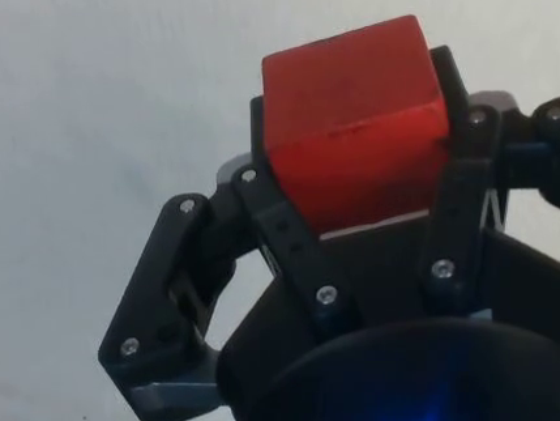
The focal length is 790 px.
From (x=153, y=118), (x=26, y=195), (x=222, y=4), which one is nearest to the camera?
(x=222, y=4)

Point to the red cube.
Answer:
[355, 126]

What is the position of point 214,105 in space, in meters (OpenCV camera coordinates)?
(-0.044, -0.070, 0.530)

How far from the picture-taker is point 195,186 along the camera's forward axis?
1.872ft

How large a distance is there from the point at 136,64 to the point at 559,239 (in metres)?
0.341

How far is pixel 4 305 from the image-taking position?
2.093ft

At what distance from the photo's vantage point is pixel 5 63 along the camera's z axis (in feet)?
1.668

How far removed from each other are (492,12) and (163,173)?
0.798 feet

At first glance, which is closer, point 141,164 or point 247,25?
point 247,25

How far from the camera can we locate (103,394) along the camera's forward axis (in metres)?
0.706

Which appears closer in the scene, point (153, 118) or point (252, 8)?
point (252, 8)

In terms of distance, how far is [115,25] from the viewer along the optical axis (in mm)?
494

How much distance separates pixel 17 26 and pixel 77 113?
0.222 feet

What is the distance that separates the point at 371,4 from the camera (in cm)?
49.2

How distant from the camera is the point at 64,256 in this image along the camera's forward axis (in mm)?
608

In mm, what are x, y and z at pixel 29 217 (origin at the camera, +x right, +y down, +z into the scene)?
(-185, 5, 584)

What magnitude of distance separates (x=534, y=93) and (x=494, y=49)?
0.151 feet

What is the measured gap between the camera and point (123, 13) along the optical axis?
49.0 centimetres
